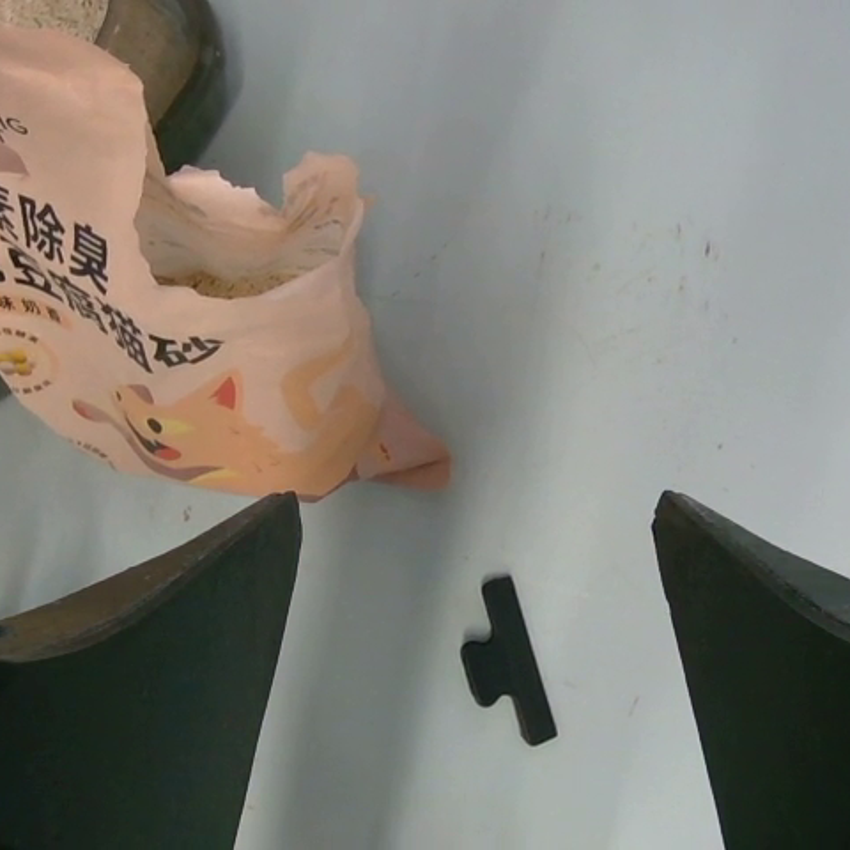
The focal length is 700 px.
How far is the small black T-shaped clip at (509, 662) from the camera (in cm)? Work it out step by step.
Real size ≈ 4.4 cm
Endpoints: (465, 675), (533, 655)
Size in pixels = √((533 - 465)² + (675 - 655)²) = 71 px
Depth = focal length · real size / size in pixels = 700 · 4.4 / 71 = 43.4 cm
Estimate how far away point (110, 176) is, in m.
0.24
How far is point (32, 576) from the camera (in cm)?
46.0
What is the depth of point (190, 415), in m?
0.32
